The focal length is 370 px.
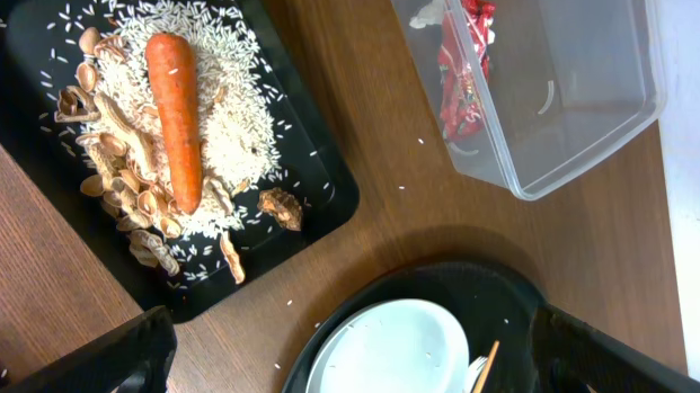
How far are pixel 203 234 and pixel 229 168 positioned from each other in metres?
0.060

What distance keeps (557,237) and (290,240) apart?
0.336m

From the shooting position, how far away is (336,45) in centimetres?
31.8

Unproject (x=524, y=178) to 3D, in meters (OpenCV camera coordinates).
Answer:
(0.144, -0.015, 0.299)

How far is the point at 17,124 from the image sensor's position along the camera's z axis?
24.4 centimetres

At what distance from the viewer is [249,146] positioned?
302mm

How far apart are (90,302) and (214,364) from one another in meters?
0.116

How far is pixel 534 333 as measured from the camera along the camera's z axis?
9.4 cm

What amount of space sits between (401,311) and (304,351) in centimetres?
10.7

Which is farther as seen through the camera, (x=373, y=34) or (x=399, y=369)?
(x=399, y=369)

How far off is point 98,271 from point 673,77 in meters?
0.647

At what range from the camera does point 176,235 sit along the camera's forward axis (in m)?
0.296

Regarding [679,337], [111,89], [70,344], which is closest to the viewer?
[111,89]

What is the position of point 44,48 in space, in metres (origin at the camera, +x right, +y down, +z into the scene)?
(-0.208, -0.100, 0.249)

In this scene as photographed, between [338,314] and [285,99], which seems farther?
[338,314]

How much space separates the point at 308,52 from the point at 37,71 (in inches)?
7.54

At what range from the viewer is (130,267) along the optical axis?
0.280 metres

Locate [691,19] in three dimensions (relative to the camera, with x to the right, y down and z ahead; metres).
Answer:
(0.383, -0.198, 0.401)

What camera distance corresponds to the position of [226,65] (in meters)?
0.285

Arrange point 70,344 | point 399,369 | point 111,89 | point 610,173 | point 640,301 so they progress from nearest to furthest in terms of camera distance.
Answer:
point 111,89 → point 70,344 → point 399,369 → point 610,173 → point 640,301

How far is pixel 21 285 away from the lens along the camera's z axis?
0.892ft

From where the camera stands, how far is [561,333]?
0.081m

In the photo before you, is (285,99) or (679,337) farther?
(679,337)
